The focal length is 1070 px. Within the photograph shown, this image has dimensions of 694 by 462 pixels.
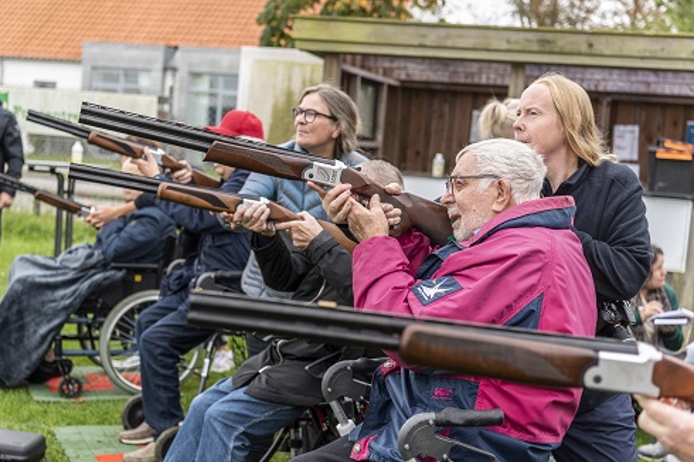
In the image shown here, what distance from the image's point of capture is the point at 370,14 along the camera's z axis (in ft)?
43.2

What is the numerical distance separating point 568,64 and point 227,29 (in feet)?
64.5

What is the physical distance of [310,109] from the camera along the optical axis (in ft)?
16.2

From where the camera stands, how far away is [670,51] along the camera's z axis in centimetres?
874

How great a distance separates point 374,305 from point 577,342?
1.38 metres

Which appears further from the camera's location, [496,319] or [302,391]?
[302,391]

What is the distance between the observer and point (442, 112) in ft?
38.5

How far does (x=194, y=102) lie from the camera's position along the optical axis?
2408 centimetres

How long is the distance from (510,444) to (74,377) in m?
4.82

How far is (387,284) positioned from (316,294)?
135 centimetres

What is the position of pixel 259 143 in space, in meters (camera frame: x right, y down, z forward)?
(-0.35, -0.35, 4.29)

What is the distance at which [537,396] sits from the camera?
124 inches

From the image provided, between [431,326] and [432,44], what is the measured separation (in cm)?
754

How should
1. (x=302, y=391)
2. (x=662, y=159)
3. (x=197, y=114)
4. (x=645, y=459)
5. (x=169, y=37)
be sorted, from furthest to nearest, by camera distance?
1. (x=169, y=37)
2. (x=197, y=114)
3. (x=662, y=159)
4. (x=645, y=459)
5. (x=302, y=391)

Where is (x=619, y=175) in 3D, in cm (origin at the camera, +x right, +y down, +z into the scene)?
(99, -20, 391)

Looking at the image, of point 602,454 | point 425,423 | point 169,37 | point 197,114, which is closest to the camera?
point 425,423

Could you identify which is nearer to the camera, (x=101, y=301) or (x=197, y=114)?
(x=101, y=301)

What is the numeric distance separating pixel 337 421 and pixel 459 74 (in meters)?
7.57

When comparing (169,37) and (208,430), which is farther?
(169,37)

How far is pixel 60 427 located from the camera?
21.5 feet

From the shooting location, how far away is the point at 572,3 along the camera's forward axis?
26.0 metres

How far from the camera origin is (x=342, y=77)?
981 cm

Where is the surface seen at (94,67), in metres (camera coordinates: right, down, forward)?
(-6.35, -4.11, 26.87)
